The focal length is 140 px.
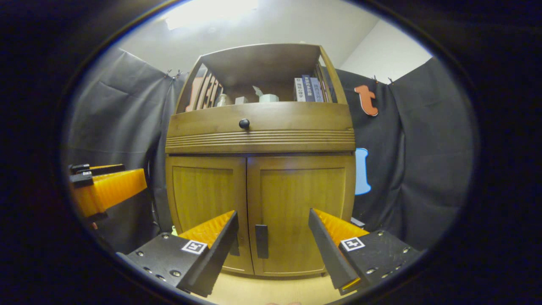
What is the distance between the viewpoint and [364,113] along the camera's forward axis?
74.8 centimetres

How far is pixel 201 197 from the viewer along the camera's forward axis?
1.009 feet

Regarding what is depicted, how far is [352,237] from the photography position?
2.96 inches

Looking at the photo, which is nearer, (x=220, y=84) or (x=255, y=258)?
(x=255, y=258)

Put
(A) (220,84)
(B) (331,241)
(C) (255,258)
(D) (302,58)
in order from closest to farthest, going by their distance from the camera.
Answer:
1. (B) (331,241)
2. (C) (255,258)
3. (D) (302,58)
4. (A) (220,84)

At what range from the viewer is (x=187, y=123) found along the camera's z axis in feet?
1.10

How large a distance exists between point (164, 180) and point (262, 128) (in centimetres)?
84.7

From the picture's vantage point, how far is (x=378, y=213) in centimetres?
63.3

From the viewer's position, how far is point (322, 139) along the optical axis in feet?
0.96

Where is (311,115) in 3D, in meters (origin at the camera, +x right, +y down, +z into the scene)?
(0.097, -0.109, 0.307)

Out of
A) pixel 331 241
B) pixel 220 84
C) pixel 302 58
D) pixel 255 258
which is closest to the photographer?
pixel 331 241

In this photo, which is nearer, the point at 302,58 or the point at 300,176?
the point at 300,176

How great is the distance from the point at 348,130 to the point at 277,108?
0.608ft

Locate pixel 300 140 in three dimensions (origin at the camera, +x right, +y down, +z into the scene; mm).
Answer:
(65, -37, 297)

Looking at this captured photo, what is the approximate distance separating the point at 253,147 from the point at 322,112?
0.20m

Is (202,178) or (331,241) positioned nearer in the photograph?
(331,241)

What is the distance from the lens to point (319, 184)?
29.0cm

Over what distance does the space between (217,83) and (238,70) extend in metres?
0.16

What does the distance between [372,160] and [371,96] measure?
57.9 cm

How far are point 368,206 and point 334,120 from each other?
75.0cm

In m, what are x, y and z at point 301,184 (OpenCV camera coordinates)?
(0.068, 0.074, 0.294)

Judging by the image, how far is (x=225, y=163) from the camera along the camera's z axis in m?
0.31

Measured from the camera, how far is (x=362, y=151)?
722mm
